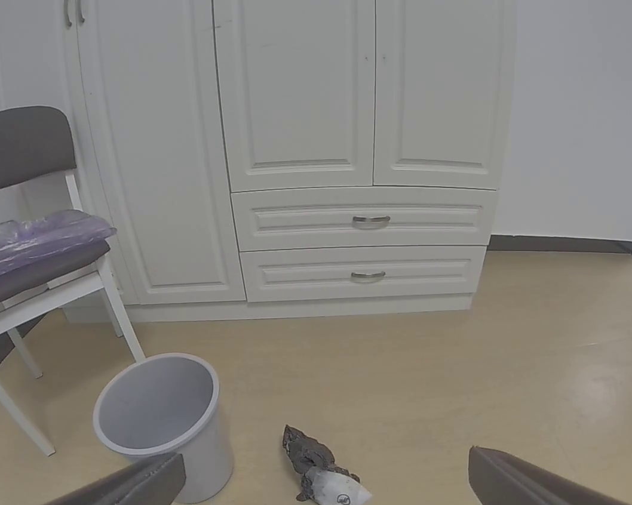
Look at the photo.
Let me know the depth of the spot at (578, 105).
A. 2.087 m B. 3.546 m C. 6.027 m D. 1.228 m
D
Distance from the spot at (271, 405) to the spot at (176, 348)?
A. 0.166 m B. 0.260 m C. 0.408 m D. 0.639 m
C
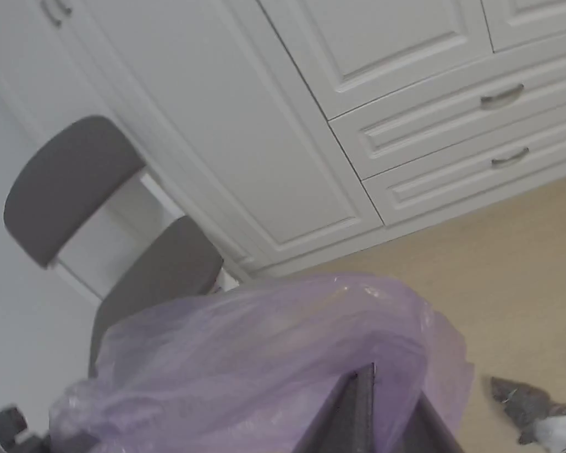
Let me know the depth of the spot at (430, 150).
A. 2.478 m B. 4.996 m C. 1.229 m D. 0.610 m
D
Distance from the spot at (375, 107) to the spot at (430, 150)?
A. 0.053 m B. 0.180 m C. 0.098 m D. 0.029 m
B
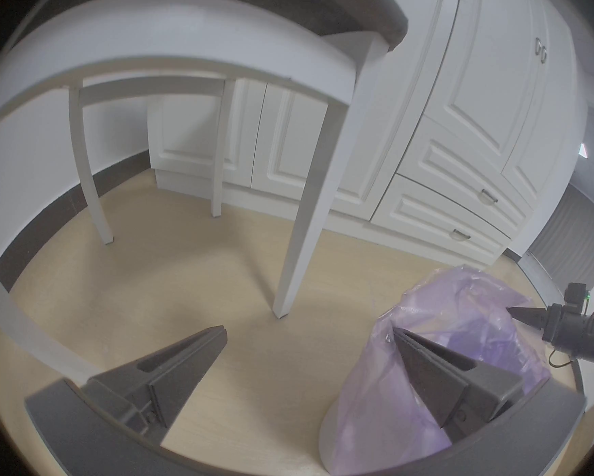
Let me know the depth of the spot at (245, 226).
A. 0.525 m B. 0.759 m
A
Distance from the spot at (290, 225) to the spot at (245, 226)?
A. 0.099 m B. 0.148 m
B
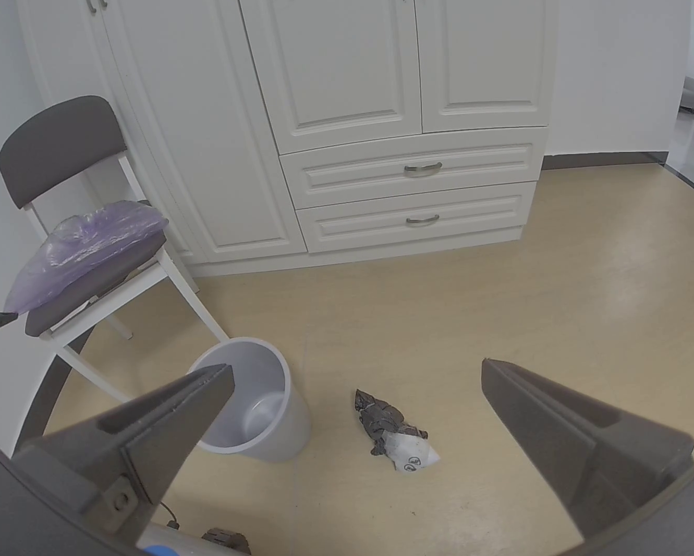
Let me know the depth of the spot at (311, 449).
A. 0.587 m B. 0.348 m C. 0.207 m D. 0.989 m
A
Distance from the spot at (496, 9) to the spot at (370, 10)?
A. 0.308 m B. 0.620 m C. 0.437 m D. 0.217 m
A
